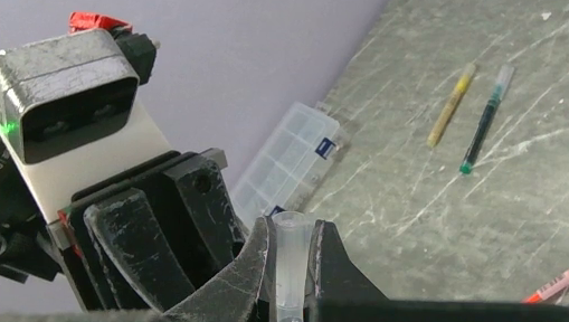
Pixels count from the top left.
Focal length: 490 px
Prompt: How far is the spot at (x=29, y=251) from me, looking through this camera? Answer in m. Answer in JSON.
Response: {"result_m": 0.294}

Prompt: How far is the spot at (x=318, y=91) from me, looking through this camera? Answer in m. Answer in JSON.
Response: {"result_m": 0.842}

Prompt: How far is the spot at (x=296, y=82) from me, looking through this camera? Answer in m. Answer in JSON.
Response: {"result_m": 0.820}

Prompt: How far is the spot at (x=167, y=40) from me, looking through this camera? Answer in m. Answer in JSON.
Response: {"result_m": 0.709}

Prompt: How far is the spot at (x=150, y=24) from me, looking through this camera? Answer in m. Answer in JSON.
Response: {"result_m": 0.693}

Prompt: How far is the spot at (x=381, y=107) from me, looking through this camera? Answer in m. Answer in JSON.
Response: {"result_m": 0.697}

